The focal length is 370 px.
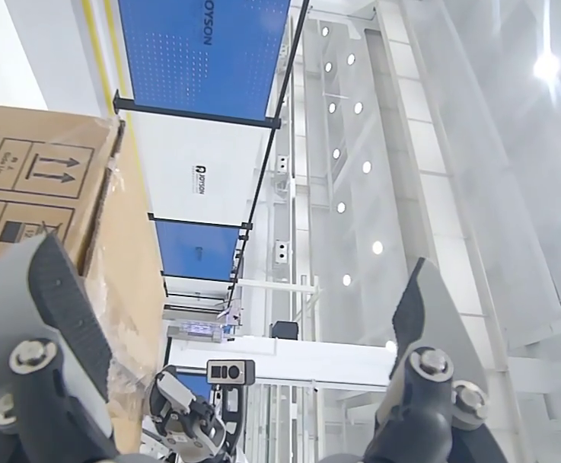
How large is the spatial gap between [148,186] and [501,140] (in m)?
5.084

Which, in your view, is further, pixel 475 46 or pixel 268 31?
pixel 475 46

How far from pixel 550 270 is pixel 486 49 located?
3617 millimetres

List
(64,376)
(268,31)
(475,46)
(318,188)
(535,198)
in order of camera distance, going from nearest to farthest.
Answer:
(64,376), (268,31), (535,198), (475,46), (318,188)

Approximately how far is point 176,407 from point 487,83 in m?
6.955

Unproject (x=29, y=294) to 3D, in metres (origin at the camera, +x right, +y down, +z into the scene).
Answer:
(-0.059, 0.015, 0.079)

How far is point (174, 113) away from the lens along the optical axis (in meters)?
2.585

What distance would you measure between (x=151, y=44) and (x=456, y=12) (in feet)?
21.672

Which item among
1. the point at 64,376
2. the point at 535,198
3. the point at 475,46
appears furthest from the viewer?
the point at 475,46

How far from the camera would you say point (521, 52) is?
5.436 m

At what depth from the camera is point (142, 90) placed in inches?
94.21

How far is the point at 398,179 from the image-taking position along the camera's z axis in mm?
6781

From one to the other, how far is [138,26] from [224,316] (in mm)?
5298

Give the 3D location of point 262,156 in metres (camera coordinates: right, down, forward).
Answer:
(-0.149, -0.617, 3.029)

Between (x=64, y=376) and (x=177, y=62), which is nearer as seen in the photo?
(x=64, y=376)

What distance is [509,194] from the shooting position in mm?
5399

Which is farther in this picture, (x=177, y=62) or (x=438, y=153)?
(x=438, y=153)

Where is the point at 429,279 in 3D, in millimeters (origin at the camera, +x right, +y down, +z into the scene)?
(39, 13, 100)

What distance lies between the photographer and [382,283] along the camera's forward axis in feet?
21.391

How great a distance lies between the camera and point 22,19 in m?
1.266

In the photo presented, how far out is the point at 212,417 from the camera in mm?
411

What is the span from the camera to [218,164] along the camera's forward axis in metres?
3.079

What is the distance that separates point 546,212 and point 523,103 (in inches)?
63.47
